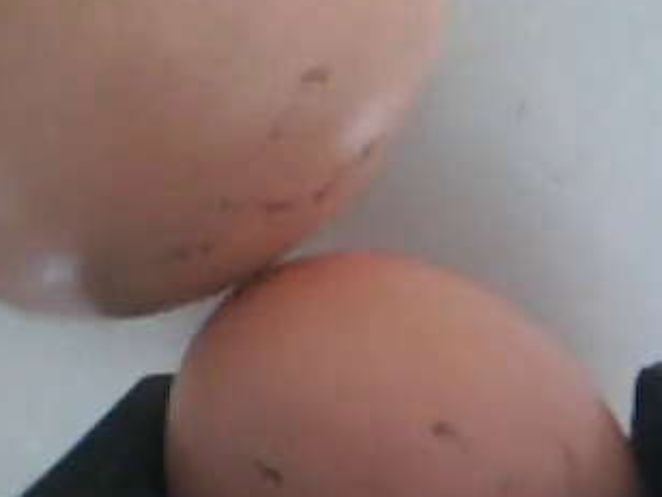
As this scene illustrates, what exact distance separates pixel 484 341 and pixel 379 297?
10 millimetres

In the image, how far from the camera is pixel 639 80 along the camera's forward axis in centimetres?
12.5

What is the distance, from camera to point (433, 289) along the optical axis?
0.101 meters

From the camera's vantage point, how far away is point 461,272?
0.136 m

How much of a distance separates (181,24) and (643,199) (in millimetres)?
65

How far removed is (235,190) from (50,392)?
66mm

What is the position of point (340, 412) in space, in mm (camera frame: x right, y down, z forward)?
(1, 14, 90)

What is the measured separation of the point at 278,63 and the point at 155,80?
0.035ft

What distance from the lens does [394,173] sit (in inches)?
5.28

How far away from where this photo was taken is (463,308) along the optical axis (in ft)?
0.325

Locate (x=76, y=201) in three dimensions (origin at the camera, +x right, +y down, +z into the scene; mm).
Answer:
(-22, -4, 95)

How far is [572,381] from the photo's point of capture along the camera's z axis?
99mm

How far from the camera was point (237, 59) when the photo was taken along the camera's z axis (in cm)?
9.2

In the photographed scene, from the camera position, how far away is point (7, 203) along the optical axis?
0.097 meters

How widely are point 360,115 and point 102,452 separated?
38 millimetres

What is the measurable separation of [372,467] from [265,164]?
28mm

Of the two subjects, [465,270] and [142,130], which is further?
[465,270]

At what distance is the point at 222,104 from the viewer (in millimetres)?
92

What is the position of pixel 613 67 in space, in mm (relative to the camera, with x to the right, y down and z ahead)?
(34, -22, 125)

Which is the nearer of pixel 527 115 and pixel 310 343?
pixel 310 343

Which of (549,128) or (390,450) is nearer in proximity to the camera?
(390,450)
